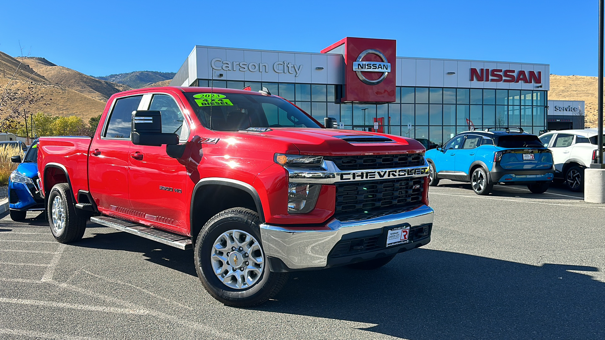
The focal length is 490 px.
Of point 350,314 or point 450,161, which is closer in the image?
point 350,314

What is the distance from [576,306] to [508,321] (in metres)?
0.80

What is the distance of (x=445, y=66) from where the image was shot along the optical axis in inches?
1582

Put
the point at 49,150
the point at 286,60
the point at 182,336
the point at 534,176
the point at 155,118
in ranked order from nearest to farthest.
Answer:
the point at 182,336
the point at 155,118
the point at 49,150
the point at 534,176
the point at 286,60

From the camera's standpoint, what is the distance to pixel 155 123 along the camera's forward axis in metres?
4.46

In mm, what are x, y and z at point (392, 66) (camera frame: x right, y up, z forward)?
(6979, 8003, 37656)

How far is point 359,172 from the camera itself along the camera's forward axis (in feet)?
13.2

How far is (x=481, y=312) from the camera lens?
4066mm

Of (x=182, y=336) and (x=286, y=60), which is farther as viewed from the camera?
(x=286, y=60)

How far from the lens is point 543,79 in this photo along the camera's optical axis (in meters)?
42.4

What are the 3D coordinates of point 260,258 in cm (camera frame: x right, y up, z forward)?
(-35, -75, 409)

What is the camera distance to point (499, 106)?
139 feet

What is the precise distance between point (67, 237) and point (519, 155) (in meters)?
10.2

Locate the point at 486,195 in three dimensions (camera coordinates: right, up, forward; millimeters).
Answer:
(4705, -653, 12445)

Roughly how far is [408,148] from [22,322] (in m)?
3.56

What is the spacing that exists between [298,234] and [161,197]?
1.81 m

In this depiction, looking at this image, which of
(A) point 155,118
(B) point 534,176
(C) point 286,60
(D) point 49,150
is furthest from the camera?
(C) point 286,60

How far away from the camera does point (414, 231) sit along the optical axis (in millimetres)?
4441

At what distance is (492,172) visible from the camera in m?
12.0

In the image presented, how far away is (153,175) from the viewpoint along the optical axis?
4938 millimetres

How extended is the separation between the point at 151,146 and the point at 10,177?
5.57 metres

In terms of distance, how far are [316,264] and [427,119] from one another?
3900cm

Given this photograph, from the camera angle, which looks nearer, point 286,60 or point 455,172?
point 455,172
